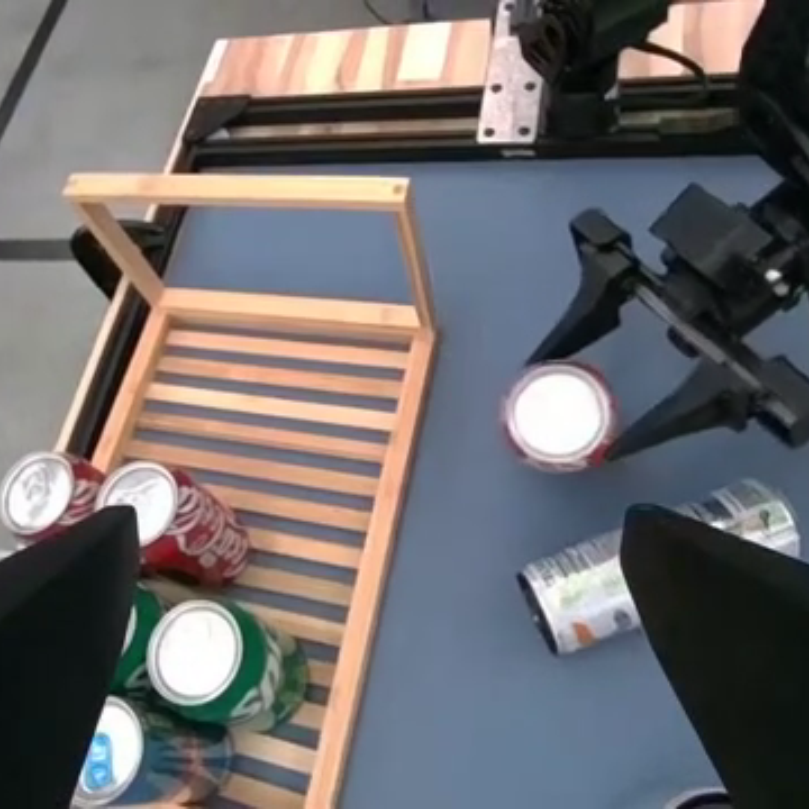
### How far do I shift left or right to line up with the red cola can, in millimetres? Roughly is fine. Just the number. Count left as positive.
-137

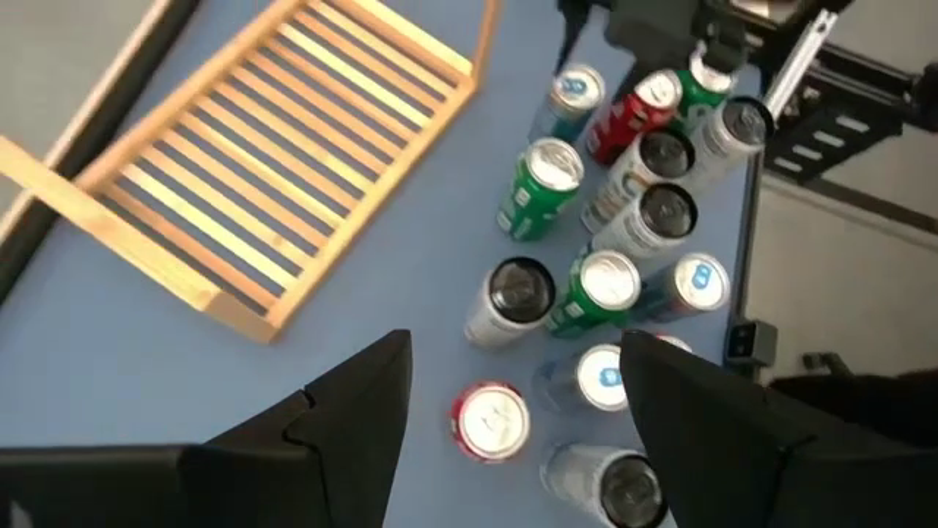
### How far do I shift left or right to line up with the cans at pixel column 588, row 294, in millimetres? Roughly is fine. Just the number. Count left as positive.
-88

